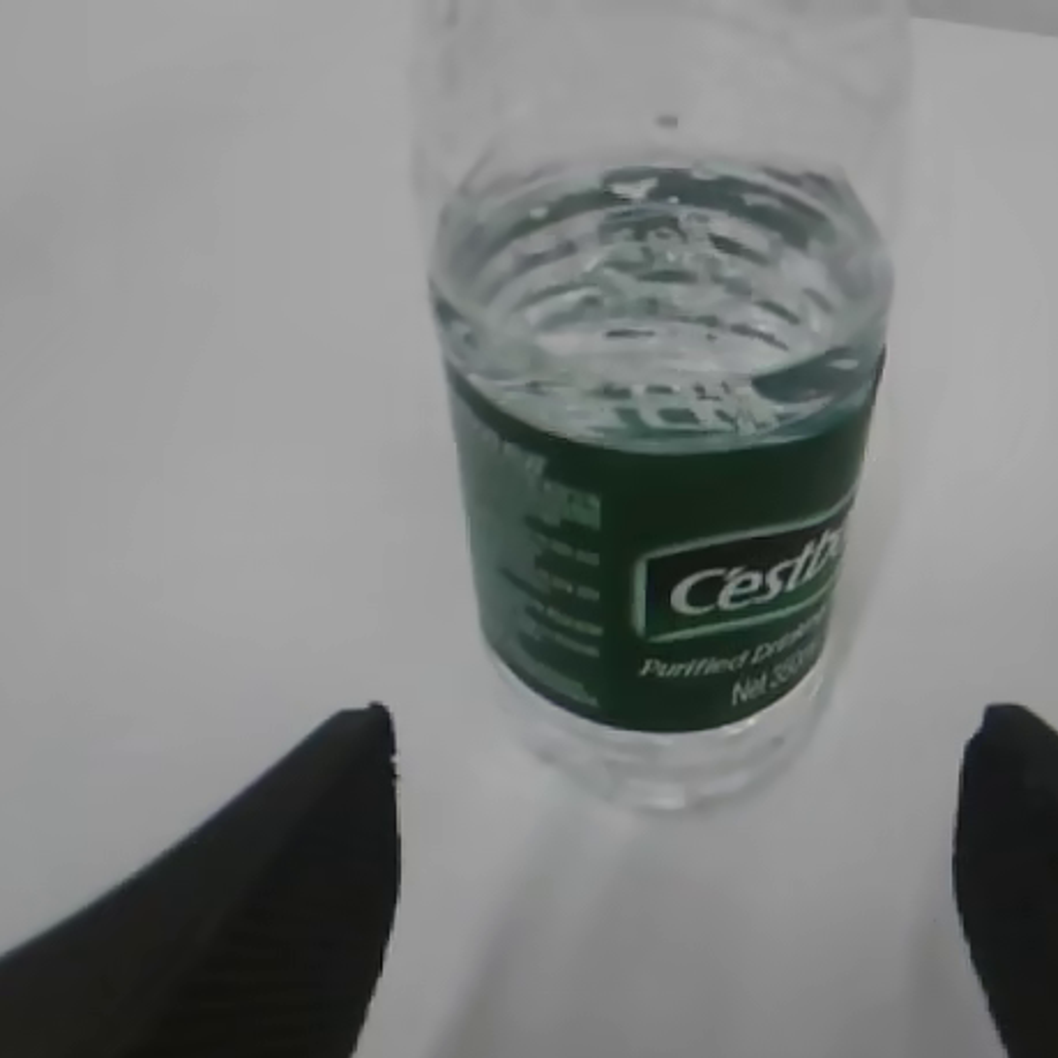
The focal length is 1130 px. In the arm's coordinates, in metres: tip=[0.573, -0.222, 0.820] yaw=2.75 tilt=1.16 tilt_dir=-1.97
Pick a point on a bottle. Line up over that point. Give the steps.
Bottle: pixel (658, 462)
Going straight down, the gripper lands at: (657, 973)
Gap right in the image ≈ -0.001 m
Gap up in the image ≈ 0.031 m
Image right, in the arm's axes = (cos(yaw), sin(yaw)) = (cos(2.75), sin(2.75)) = (-0.924, 0.382)
Image up, in the arm's axes = (-sin(yaw), cos(yaw)) = (-0.382, -0.924)
Move = gap right × image right + gap up × image up = -0.001 × (-0.924, 0.382) + 0.031 × (-0.382, -0.924) = (-0.011, -0.029) m
Goal = tip + move = (0.573, -0.222) + (-0.011, -0.029) = (0.562, -0.251) m
Length of the move = √((-0.011)² + (-0.029)²) = 0.031 m
Lined up to begin with (within 0.02 m)? 0.031 ≥ 0.02, so no
